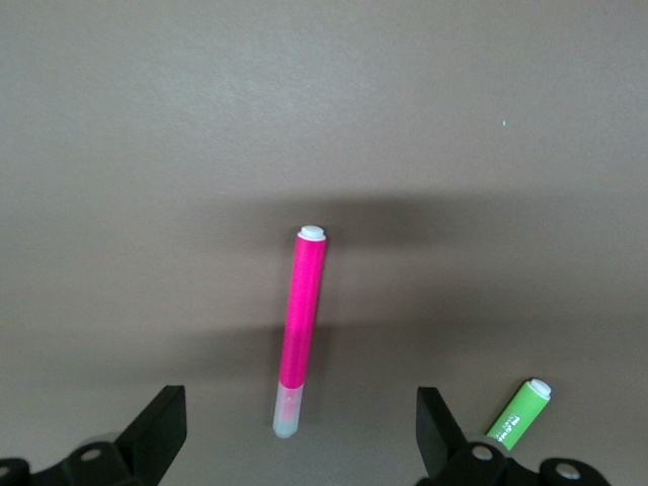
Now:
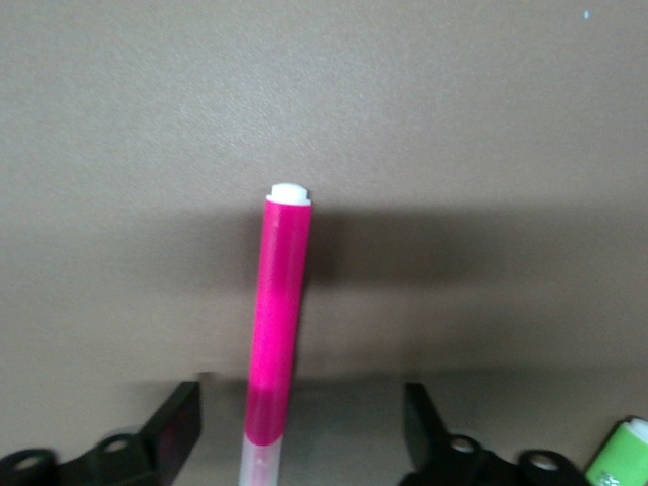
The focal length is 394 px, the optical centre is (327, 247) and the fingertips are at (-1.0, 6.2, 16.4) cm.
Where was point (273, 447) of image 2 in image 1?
[298, 389]
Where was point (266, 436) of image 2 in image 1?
[294, 382]
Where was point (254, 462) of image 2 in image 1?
[285, 399]
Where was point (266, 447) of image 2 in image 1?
[294, 389]
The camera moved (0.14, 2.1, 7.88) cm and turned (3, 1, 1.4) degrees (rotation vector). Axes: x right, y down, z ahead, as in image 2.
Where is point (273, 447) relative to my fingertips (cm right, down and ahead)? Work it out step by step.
In image 1: (298, 389)
Lens distortion: small
Without the rotation = (298, 389) rotated by (-3, -1, -1.4) degrees = (294, 414)
Shift in y = 414 - 447 = -33 px
Pixels from centre = 414 - 247 = 167 px
Depth = (focal length * move down - pixels from centre * move ahead) / shift = (394 * 2.1 - 167 * 7.88) / (-33) = (827.4 - 1315.96) / (-33) = -488.56 / (-33) = 14.8 cm
Right of the camera = (x - centre x) * depth / focal length = (273 - 327) * 14.8 / 394 = -2.0 cm
Down from the camera = (y - centre y) * depth / focal length = (447 - 247) * 14.8 / 394 = 7.5 cm
Offset = (right, down, depth) - fingertips = (-2.0, 7.5, 14.8) - (-1.0, 6.2, 16.4) = (-1.0, 1.3, -1.6) cm
Is that point where the fingertips would close? maybe
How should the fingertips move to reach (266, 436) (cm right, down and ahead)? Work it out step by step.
In image 1: (294, 382)
Lens distortion: small
Without the rotation = (294, 382) rotated by (-3, -1, -1.4) degrees = (290, 407)
Shift in y = 407 - 436 = -29 px
Pixels from centre = 407 - 247 = 160 px
Depth = (focal length * move down - pixels from centre * move ahead) / shift = (394 * 2.1 - 160 * 7.88) / (-29) = (827.4 - 1260.8) / (-29) = -433.4 / (-29) = 14.9 cm
Right of the camera = (x - centre x) * depth / focal length = (266 - 327) * 14.9 / 394 = -2.3 cm
Down from the camera = (y - centre y) * depth / focal length = (436 - 247) * 14.9 / 394 = 7.1 cm
Offset = (right, down, depth) - fingertips = (-2.3, 7.1, 14.9) - (-1.0, 6.2, 16.4) = (-1.3, 0.9, -1.5) cm
Is that point where the fingertips would close? yes
